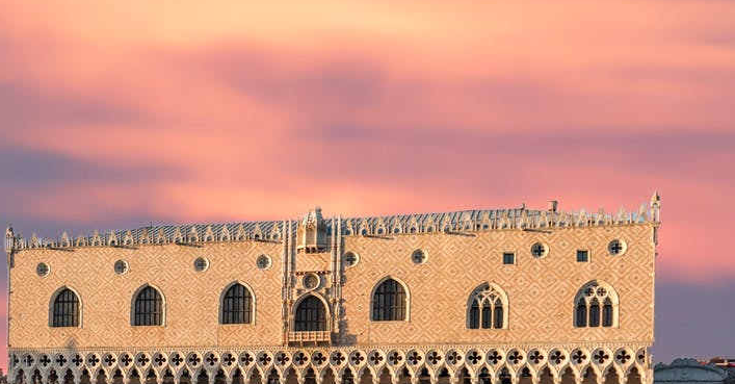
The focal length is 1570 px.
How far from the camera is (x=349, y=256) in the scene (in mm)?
76666

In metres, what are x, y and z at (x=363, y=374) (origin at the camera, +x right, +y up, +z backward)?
(-0.20, -8.95, -76.96)

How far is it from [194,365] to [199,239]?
6390 mm

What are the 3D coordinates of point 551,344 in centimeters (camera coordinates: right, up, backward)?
(851, -708, -7277)

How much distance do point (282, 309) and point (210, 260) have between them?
4.71m

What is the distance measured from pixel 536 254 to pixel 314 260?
36.3 feet

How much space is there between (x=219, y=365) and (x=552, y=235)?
708 inches

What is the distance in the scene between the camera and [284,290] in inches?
3027

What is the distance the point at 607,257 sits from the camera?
72.3 metres

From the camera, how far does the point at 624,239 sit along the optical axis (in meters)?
72.2

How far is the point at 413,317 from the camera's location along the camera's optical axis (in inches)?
2962

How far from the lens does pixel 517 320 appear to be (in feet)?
241

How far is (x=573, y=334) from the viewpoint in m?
72.6

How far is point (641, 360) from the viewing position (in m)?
71.4

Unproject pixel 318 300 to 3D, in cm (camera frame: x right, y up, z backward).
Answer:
(-239, -530, -7669)

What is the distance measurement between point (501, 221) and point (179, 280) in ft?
55.2

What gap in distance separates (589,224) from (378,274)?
10.4m

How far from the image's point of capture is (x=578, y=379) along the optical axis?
72036 mm
